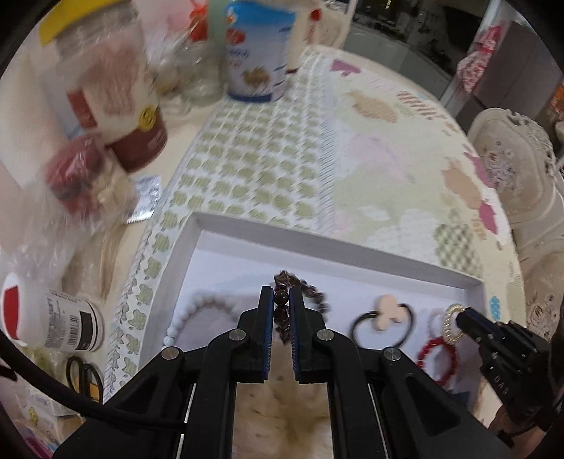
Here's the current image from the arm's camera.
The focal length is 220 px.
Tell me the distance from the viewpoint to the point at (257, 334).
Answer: Around 8.4 centimeters
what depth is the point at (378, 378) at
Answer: Around 6.2 centimeters
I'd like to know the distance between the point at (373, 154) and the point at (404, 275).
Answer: Around 17.9 centimeters
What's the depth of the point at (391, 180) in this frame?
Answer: Around 26.1 centimeters
